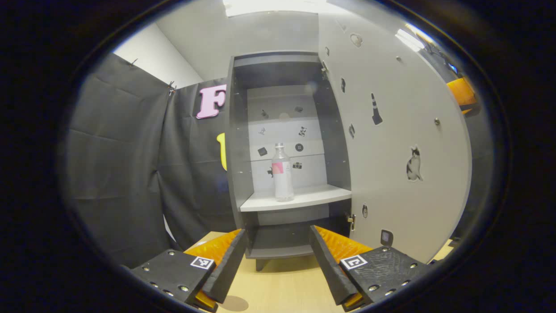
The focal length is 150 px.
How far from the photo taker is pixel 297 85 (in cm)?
79.7

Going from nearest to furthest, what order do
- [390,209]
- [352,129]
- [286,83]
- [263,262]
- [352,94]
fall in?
[390,209]
[352,94]
[352,129]
[263,262]
[286,83]

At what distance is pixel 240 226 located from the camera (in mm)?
388

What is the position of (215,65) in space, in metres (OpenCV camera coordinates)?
(-1.352, -2.221, 2.271)

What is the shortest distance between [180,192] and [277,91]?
1066 mm

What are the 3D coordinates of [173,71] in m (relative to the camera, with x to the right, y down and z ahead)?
(-1.802, -1.666, 1.518)

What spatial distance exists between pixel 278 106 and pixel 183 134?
0.81m

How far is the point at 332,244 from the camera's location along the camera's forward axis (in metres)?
0.10

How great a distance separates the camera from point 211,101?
107.2 centimetres

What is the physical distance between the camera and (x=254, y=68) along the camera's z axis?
0.55 metres

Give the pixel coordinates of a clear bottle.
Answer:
[283, 171]

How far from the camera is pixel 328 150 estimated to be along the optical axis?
0.65 metres

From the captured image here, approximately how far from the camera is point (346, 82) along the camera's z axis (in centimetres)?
33.4

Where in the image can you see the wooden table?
[283,285]

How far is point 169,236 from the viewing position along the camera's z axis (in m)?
0.74

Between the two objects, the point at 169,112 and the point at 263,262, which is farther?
the point at 169,112

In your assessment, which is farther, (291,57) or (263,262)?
(291,57)

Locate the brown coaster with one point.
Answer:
(235, 303)

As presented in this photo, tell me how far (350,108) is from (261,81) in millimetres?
571

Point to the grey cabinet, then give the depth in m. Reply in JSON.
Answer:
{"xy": [236, 142], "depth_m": 0.485}

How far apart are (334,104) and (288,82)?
0.40 metres

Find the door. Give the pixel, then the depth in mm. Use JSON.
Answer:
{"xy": [395, 142], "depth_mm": 194}
